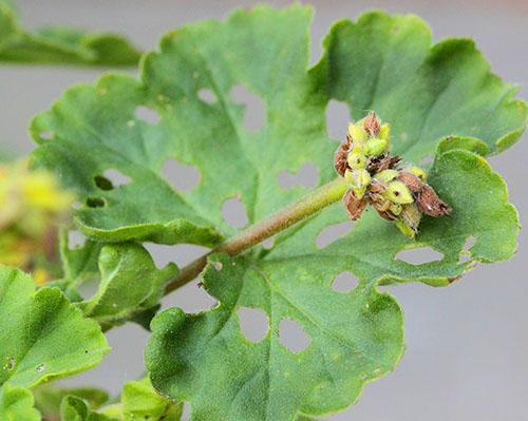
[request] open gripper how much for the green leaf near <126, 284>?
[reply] 1.2 centimeters
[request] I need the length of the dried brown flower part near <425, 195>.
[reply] 1.0 centimeters
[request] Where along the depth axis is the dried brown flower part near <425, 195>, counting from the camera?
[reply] 22.1 centimeters
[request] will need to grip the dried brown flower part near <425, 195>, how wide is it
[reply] 0.4 centimeters
